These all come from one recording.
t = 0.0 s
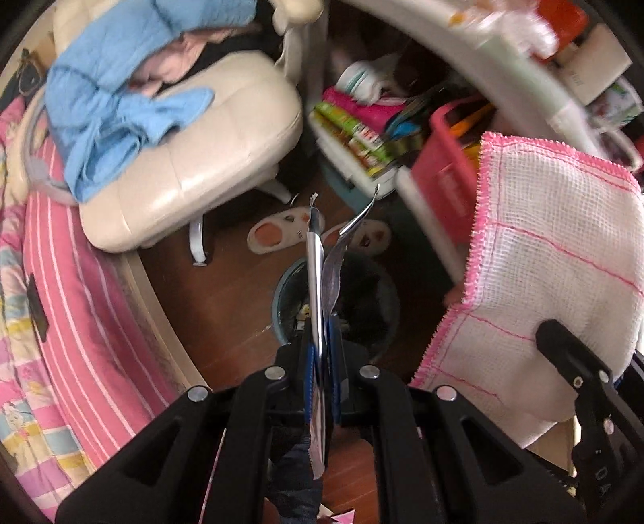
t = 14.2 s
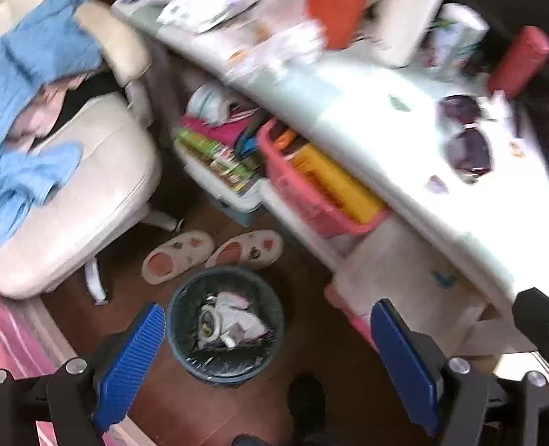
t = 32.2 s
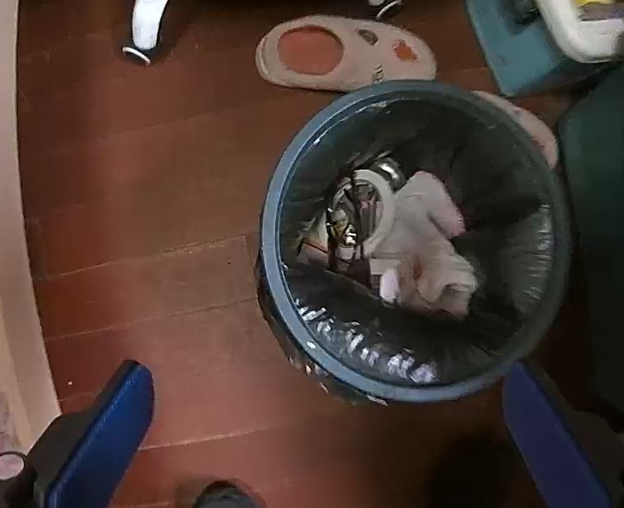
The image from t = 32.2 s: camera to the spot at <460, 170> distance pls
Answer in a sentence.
The photo places the spot at <460, 170> at a depth of 48.8 cm.
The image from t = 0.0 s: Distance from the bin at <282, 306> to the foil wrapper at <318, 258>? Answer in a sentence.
The straight-line distance between the foil wrapper at <318, 258> and the bin at <282, 306> is 44.2 cm.
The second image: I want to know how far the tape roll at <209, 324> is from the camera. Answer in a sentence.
The estimated depth of the tape roll at <209, 324> from the camera is 78.6 cm.
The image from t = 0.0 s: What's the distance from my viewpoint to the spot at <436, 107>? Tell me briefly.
The spot at <436, 107> is at a depth of 39.3 cm.
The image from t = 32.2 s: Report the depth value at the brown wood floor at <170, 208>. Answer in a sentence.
The distance between the lens and the brown wood floor at <170, 208> is 68.2 cm.
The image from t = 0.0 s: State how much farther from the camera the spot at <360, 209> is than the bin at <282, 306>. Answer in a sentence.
Depth-wise, the spot at <360, 209> exceeds the bin at <282, 306> by 27.4 cm.
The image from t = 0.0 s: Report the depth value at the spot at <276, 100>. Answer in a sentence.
The spot at <276, 100> appears at a camera distance of 37.4 cm.
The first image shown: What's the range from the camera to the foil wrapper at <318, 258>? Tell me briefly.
The foil wrapper at <318, 258> sits 10.7 cm from the camera.
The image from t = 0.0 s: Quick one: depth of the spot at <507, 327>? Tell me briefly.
The spot at <507, 327> sits 9.7 cm from the camera.
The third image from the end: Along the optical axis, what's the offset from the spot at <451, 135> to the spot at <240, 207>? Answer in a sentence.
The front-to-back separation from the spot at <451, 135> back to the spot at <240, 207> is 52.6 cm.
